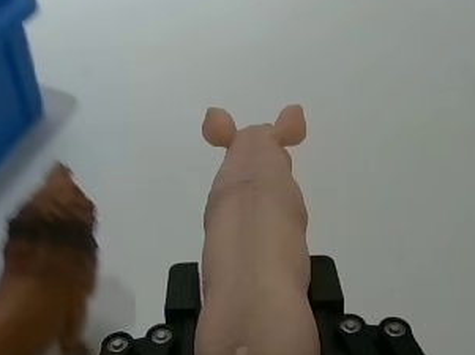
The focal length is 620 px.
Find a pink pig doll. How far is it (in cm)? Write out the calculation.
Pixel: (253, 218)
Edges: (200, 260), (307, 256)
Span in pixels = √((307 - 200)² + (260 - 256)²) = 107 px
True span ≈ 2.6 cm
Depth = focal length × true span / span in pixels = 620 × 2.6 / 107 = 15.1 cm
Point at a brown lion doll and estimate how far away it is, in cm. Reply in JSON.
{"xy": [24, 328], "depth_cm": 19.8}
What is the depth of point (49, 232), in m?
0.207
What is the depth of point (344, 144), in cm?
33.1
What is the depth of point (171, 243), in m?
0.284
